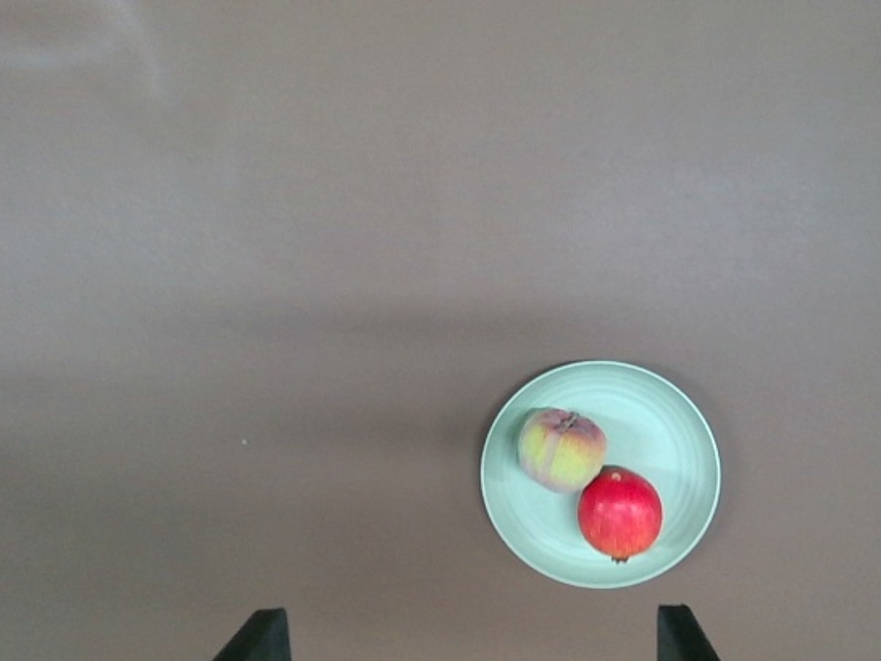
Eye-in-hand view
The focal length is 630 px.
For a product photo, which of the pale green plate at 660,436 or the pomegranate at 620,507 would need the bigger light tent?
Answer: The pale green plate
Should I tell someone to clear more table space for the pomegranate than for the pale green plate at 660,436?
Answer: No
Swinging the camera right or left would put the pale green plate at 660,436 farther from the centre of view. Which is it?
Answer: Left
